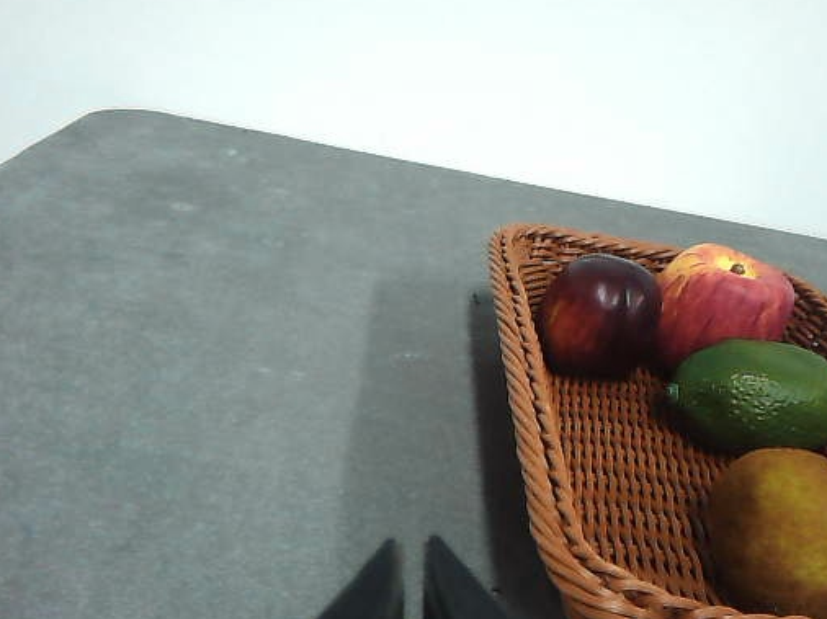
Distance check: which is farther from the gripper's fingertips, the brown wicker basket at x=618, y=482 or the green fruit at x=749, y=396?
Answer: The green fruit.
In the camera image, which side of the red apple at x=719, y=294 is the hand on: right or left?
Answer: Left.
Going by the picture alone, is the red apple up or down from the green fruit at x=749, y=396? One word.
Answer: Up.
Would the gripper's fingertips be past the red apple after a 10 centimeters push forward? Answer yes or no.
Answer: No.
